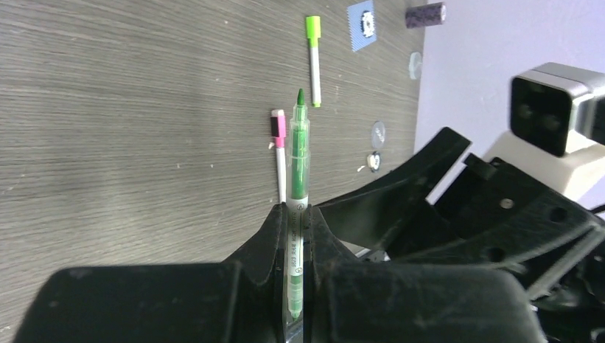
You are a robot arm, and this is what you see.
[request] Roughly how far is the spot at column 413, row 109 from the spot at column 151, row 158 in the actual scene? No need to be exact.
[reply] approximately 0.63 meters
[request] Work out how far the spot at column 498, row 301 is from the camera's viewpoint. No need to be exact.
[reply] approximately 0.03 meters
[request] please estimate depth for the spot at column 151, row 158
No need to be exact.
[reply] approximately 0.25 meters
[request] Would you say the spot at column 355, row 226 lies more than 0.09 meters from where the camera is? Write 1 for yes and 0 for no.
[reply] 1
